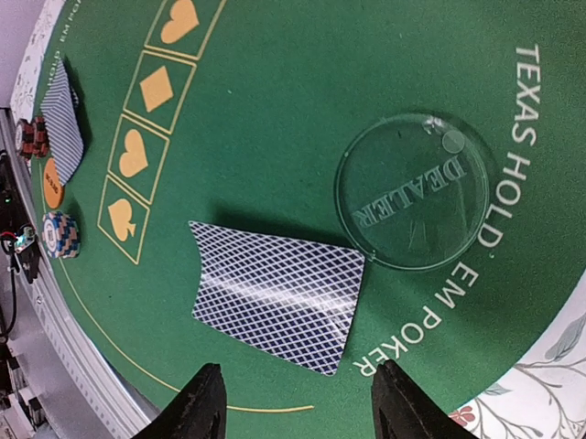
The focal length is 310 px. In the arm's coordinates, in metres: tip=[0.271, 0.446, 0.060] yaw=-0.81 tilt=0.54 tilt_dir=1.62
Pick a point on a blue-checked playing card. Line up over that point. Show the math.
Blue-checked playing card: at (281, 294)
Where the gripper would land: (337, 326)
Gap right in the picture ≈ -0.026 m
Gap up in the picture ≈ 0.013 m
Picture right, in the arm's axes = (cos(yaw), sin(yaw)) = (cos(-0.81), sin(-0.81)) = (0.689, -0.724)
Picture up, in the arm's axes = (-sin(yaw), cos(yaw)) = (0.724, 0.689)
Move = gap right · picture right + gap up · picture up = -0.026 · (0.689, -0.724) + 0.013 · (0.724, 0.689) = (-0.009, 0.028) m
New position = tip + move = (0.271, 0.446) + (-0.009, 0.028) = (0.262, 0.474) m
Distance to move = √((-0.009)² + 0.028²) = 0.029 m
Already lined up (within 0.02 m)? 0.029 ≥ 0.02, so no
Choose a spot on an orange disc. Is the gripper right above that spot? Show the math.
Orange disc: at (53, 189)
Where the gripper would land: (337, 326)
Gap right in the picture ≈ -0.268 m
Gap up in the picture ≈ 0.070 m
Picture right, in the arm's axes = (cos(yaw), sin(yaw)) = (cos(-0.81), sin(-0.81)) = (0.689, -0.724)
Picture up, in the arm's axes = (-sin(yaw), cos(yaw)) = (0.724, 0.689)
Move = gap right · picture right + gap up · picture up = -0.268 · (0.689, -0.724) + 0.070 · (0.724, 0.689) = (-0.134, 0.242) m
New position = tip + move = (0.271, 0.446) + (-0.134, 0.242) = (0.137, 0.688) m
Distance to move = √((-0.134)² + 0.242²) = 0.277 m
Lined up (within 0.02 m)? 0.277 ≥ 0.02, so no
